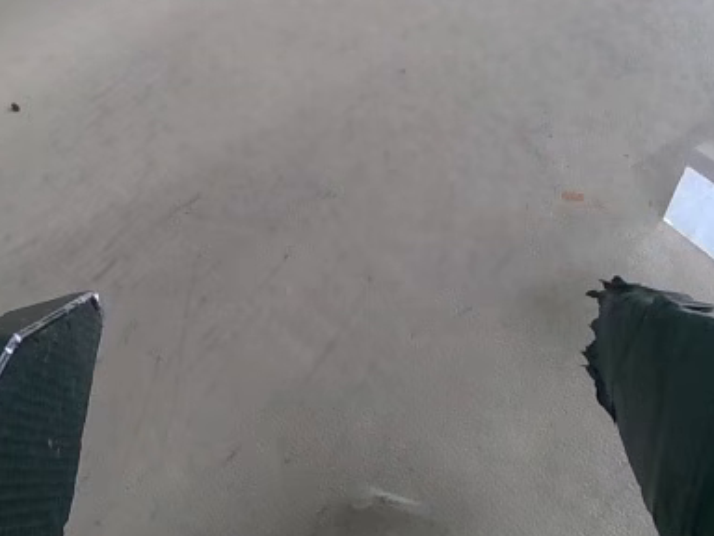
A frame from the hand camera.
Please determine whether the spot at (227,36) is closer to the camera than the spot at (504,265). Answer yes or no.
=> no
Give me the range from the camera to the spot at (214,47). I need it in mm. Tell me briefly.
=> Approximately 195 mm.
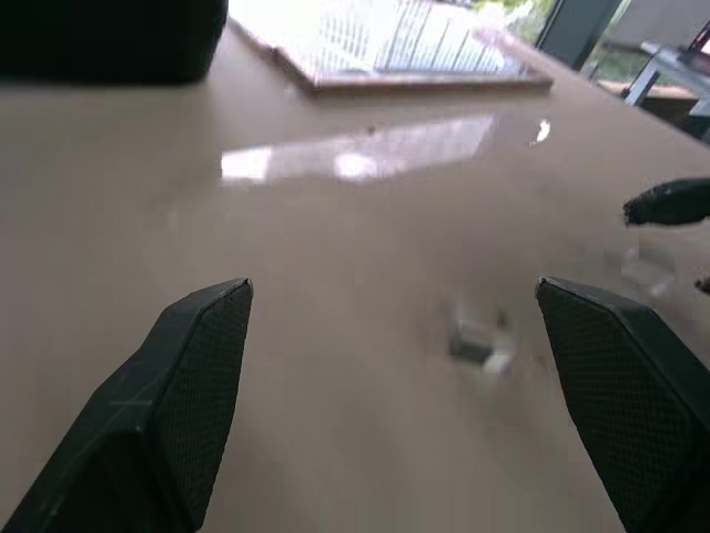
Please determine whether the spot at (578,330) is closer to the camera than the spot at (295,79). Answer yes or no.
=> yes
Give me the range from the camera to the spot at (224,338). I need it in mm. Tell me briefly.
=> Approximately 82 mm.
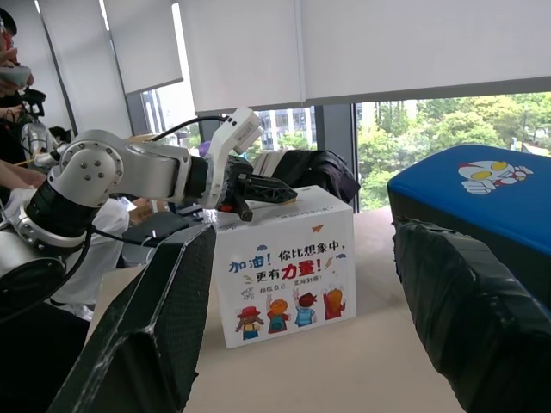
Please determine whether the spot at (50,184) is closer to the camera than the spot at (358,323). Answer yes or no.
=> yes
Give me the range from the camera to the spot at (300,95). I need it in mm. Tell me briefly.
=> Approximately 1110 mm.
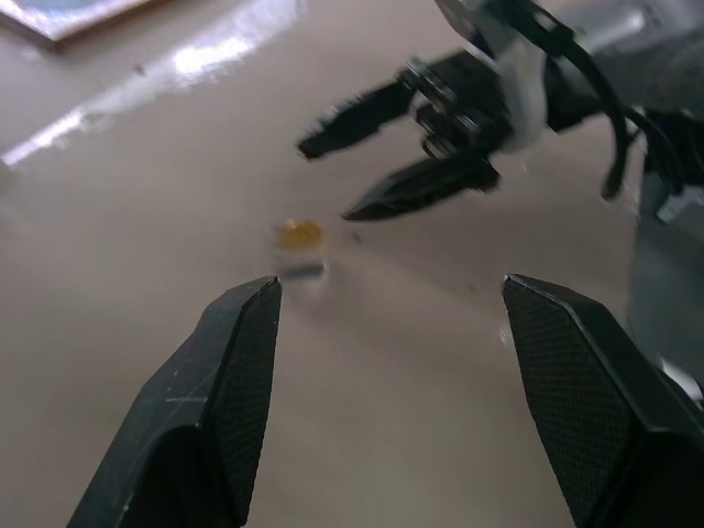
Please determine whether the spot at (629,228) is closer to the camera than the spot at (232,383). Answer yes or no.
=> no
Give me the range from the camera to the spot at (600,376). I need it in mm. Tell me briefly.
=> Approximately 64 mm.
